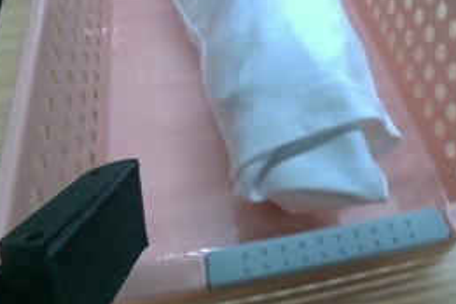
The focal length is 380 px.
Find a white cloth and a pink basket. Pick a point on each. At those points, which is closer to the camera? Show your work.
White cloth: at (306, 126), depth ≈ 16.0 cm
Pink basket: at (110, 102), depth ≈ 25.0 cm
Depths: 16.0 < 25.0
Closer to the camera: white cloth
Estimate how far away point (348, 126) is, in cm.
15.9
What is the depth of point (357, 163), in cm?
16.0
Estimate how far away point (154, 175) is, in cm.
22.4
